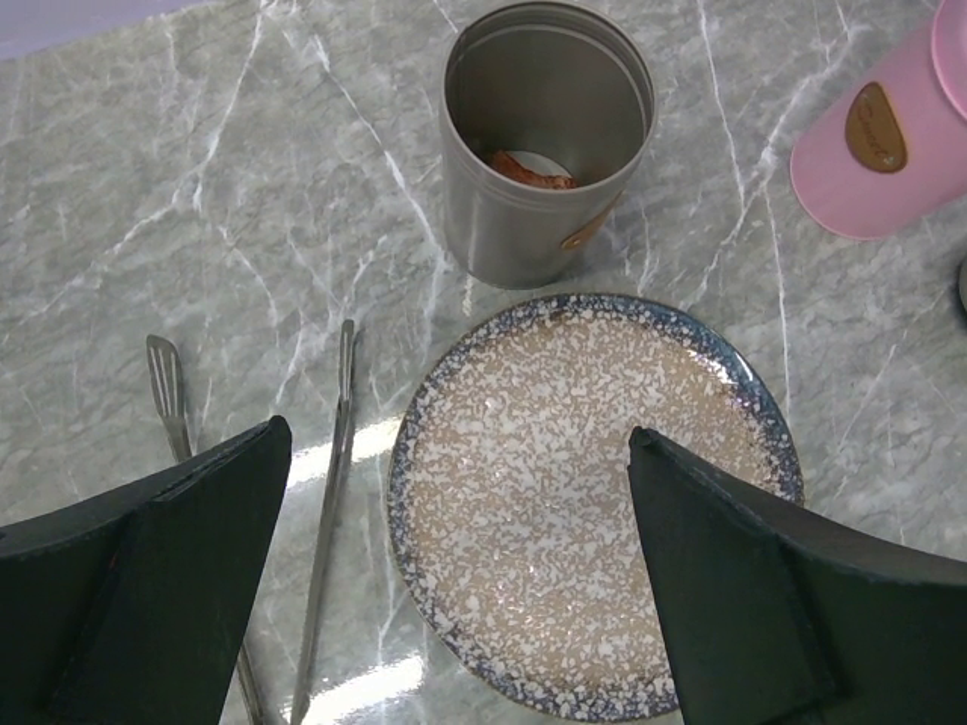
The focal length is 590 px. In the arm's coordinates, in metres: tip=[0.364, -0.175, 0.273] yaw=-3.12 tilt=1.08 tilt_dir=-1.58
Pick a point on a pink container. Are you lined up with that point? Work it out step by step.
Pink container: at (881, 159)
Where the gripper would land if lowered straight down: (449, 467)
Gap right in the picture ≈ 0.267 m
Gap up in the picture ≈ 0.192 m
Picture right, in the arm's axes = (cos(yaw), sin(yaw)) = (cos(-3.12), sin(-3.12)) = (-1.000, -0.022)
Picture up, in the arm's axes = (-sin(yaw), cos(yaw)) = (0.022, -1.000)
Move = gap right * picture right + gap up * picture up = 0.267 * (-1.000, -0.022) + 0.192 * (0.022, -1.000) = (-0.263, -0.198) m
Target = tip + move = (0.364, -0.175) + (-0.263, -0.198) = (0.101, -0.373) m
Length of the move = sqrt((-0.263)^2 + (-0.198)^2) = 0.329 m
Lined up (within 0.02 m)? 0.329 >= 0.02, so no
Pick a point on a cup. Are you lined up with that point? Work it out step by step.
Cup: at (546, 82)
Where the gripper would land if lowered straight down: (449, 467)
Gap right in the picture ≈ 0.051 m
Gap up in the picture ≈ 0.219 m
Picture right, in the arm's axes = (cos(yaw), sin(yaw)) = (cos(-3.12), sin(-3.12)) = (-1.000, -0.022)
Picture up, in the arm's axes = (-sin(yaw), cos(yaw)) = (0.022, -1.000)
Move = gap right * picture right + gap up * picture up = 0.051 * (-1.000, -0.022) + 0.219 * (0.022, -1.000) = (-0.046, -0.220) m
Target = tip + move = (0.364, -0.175) + (-0.046, -0.220) = (0.318, -0.395) m
Length of the move = sqrt((-0.046)^2 + (-0.220)^2) = 0.225 m
Lined up (within 0.02 m)? 0.225 >= 0.02, so no
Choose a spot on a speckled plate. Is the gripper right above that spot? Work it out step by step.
Speckled plate: at (515, 535)
Where the gripper would land if lowered straight down: (449, 467)
Gap right in the picture ≈ 0.045 m
Gap up in the picture ≈ -0.044 m
Picture right, in the arm's axes = (cos(yaw), sin(yaw)) = (cos(-3.12), sin(-3.12)) = (-1.000, -0.022)
Picture up, in the arm's axes = (-sin(yaw), cos(yaw)) = (0.022, -1.000)
Move = gap right * picture right + gap up * picture up = 0.045 * (-1.000, -0.022) + (-0.044) * (0.022, -1.000) = (-0.046, 0.043) m
Target = tip + move = (0.364, -0.175) + (-0.046, 0.043) = (0.318, -0.132) m
Length of the move = sqrt((-0.046)^2 + 0.043^2) = 0.063 m
Lined up (within 0.02 m)? 0.063 >= 0.02, so no
